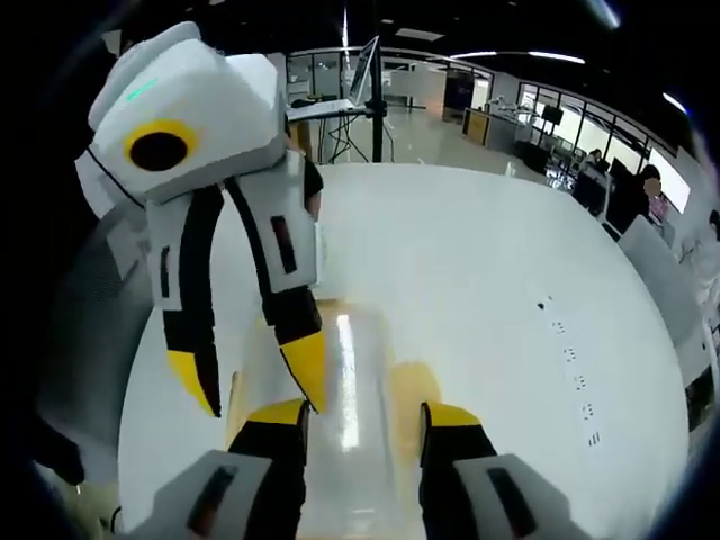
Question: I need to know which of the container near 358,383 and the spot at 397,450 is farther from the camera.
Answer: The container near 358,383 sits farther back.

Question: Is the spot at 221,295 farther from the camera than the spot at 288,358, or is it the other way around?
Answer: The spot at 221,295 is further.

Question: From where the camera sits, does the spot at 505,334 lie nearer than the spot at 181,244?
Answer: nope

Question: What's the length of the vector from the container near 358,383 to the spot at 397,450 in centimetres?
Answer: Close to 7.6 cm.

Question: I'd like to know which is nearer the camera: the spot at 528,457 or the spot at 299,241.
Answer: The spot at 299,241 is nearer.

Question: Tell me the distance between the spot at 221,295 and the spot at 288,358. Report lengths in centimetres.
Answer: Close to 24.2 cm.

